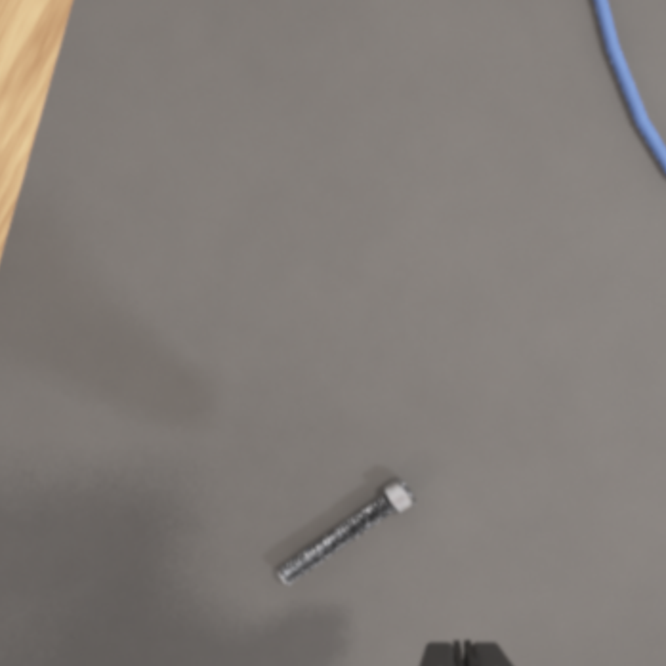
Question: From the camera, how far is the bolt near 350,531?
a. 144 mm b. 72 mm c. 102 mm d. 204 mm
Answer: d

Question: Say how far the spot at 365,168 is from the bolt near 350,531.
a. 63 mm b. 101 mm
Answer: b

Question: How far into the scene is the spot at 8,256, counting from the camera?
a. 104 mm b. 223 mm
Answer: b

Question: i need the depth for the spot at 563,355
a. 104 mm b. 200 mm
Answer: b

Question: Not the pixel distance, the real one: how far is the spot at 563,355 from the spot at 195,42?
a. 251 mm b. 74 mm c. 136 mm
Answer: c

Question: Depth of the spot at 195,42 from the viewer?
a. 211 mm b. 97 mm c. 45 mm
Answer: a

Question: What distance separates the spot at 539,212 from the spot at 8,256?
a. 233 mm b. 100 mm c. 153 mm
Answer: c

